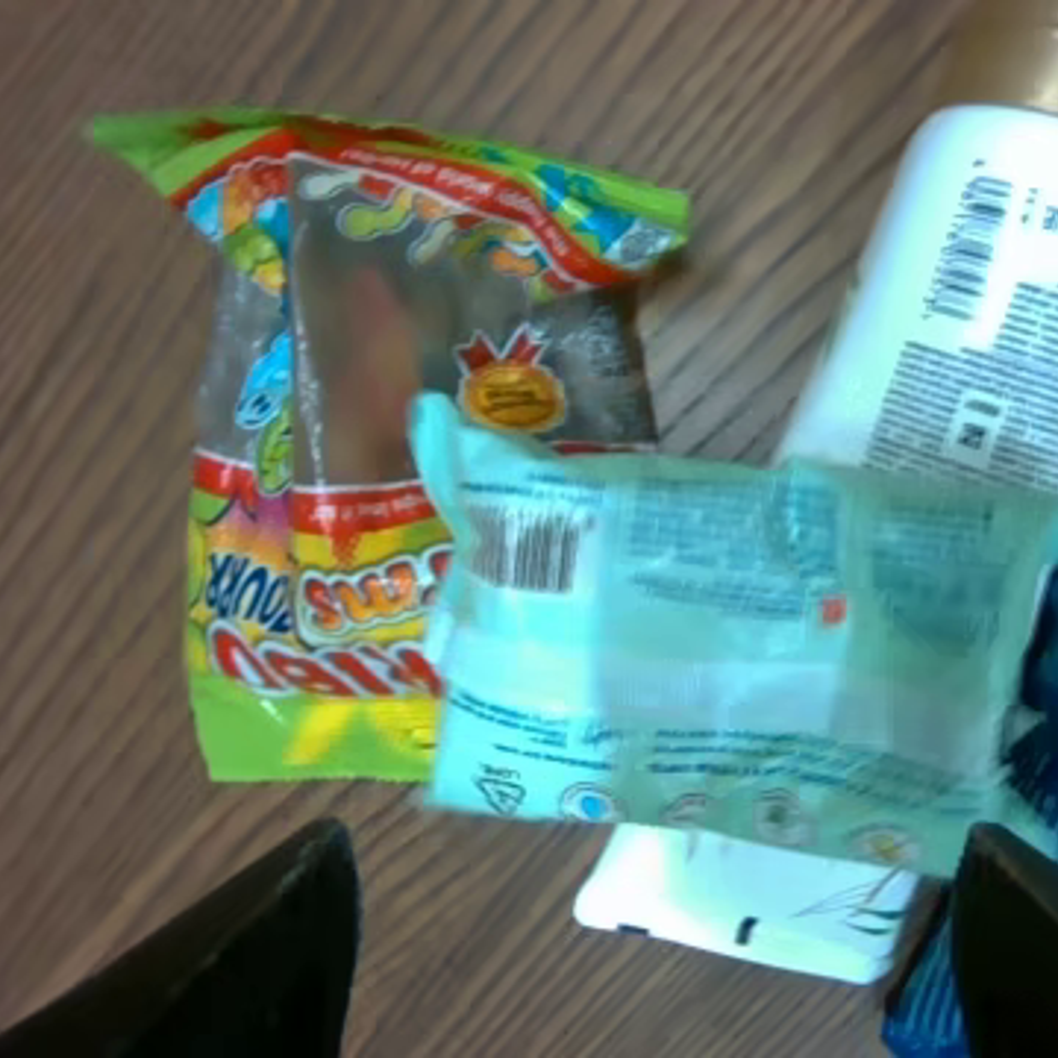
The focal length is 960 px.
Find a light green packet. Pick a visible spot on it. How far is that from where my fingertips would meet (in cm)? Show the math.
Where the fingertips would meet: pixel (647, 874), depth ≈ 9.5 cm
Light green packet: pixel (733, 633), depth ≈ 16.9 cm
Forward = object depth - fingertip depth = 16.9 - 9.5 = 7.4 cm
Right of the fingertips ≈ 1.5 cm
Down from the fingertips ≈ -1.6 cm
Distance = sqrt(forward^2 + right^2 + down^2) = sqrt(7.4^2 + 1.5^2 + (-1.6)^2) = 7.7 cm
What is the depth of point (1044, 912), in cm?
7.3
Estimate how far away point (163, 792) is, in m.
0.258
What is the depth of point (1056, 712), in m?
0.190
